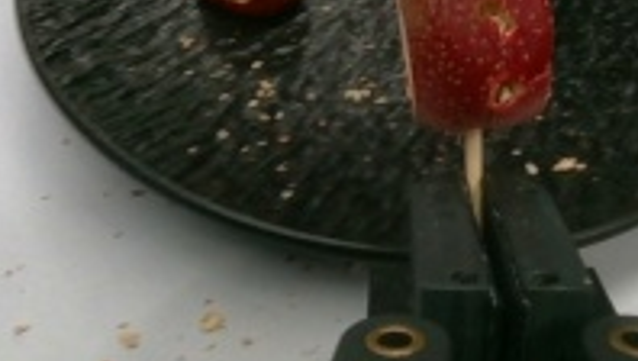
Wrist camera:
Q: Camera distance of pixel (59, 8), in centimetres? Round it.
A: 18
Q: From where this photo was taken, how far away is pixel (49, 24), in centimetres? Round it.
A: 18
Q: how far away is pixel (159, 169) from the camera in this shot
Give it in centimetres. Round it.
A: 15
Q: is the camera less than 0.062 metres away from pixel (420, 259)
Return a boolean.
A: False
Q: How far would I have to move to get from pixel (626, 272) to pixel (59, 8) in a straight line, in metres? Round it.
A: 0.15
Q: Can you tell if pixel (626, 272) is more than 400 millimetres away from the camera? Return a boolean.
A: False
